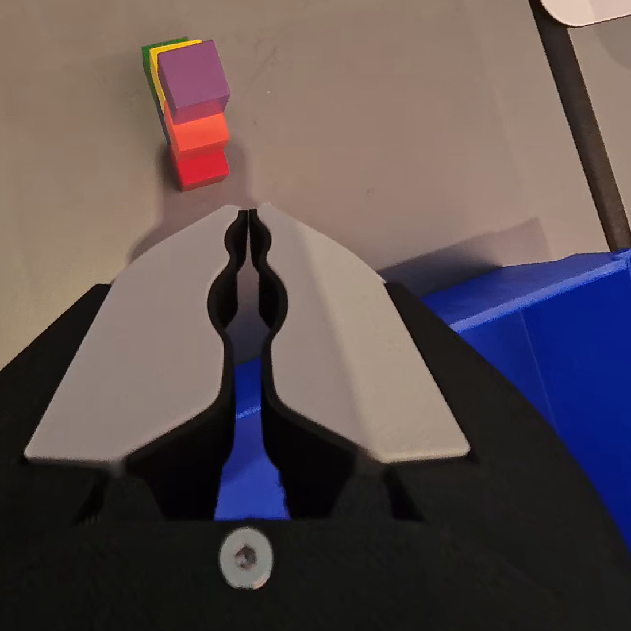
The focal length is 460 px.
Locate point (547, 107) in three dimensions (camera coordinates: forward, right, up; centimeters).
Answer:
(32.2, 15.7, 14.6)

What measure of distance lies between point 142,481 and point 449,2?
0.34 m

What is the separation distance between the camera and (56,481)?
62 mm

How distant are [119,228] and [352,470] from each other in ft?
0.70

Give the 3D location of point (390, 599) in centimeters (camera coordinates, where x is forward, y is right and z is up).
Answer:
(5.4, 0.7, -2.8)

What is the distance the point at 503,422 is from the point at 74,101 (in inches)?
9.95

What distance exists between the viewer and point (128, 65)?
22.9 centimetres

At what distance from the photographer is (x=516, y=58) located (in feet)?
1.02

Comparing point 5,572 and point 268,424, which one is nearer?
point 5,572

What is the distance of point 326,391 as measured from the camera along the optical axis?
7.8cm

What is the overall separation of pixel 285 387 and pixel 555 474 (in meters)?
0.04

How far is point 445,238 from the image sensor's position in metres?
0.31

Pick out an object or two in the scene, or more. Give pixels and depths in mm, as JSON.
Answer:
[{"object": "purple cube", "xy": [194, 74], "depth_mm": 175}]

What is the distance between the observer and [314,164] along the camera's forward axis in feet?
0.89

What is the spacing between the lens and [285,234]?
11.1cm

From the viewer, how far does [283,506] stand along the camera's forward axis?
11.29 inches
